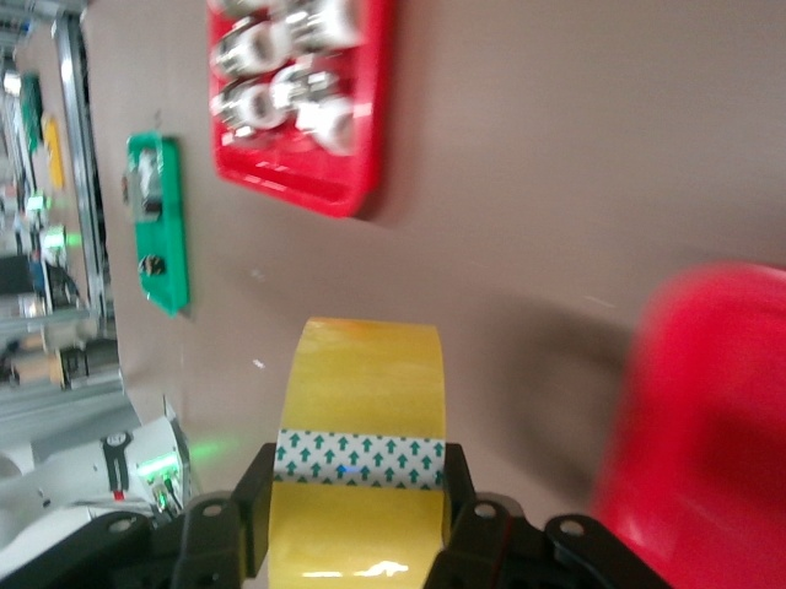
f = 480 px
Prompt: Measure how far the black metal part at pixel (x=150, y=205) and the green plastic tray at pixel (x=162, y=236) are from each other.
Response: 0.14 m

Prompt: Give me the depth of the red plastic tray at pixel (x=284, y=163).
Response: 0.51 m

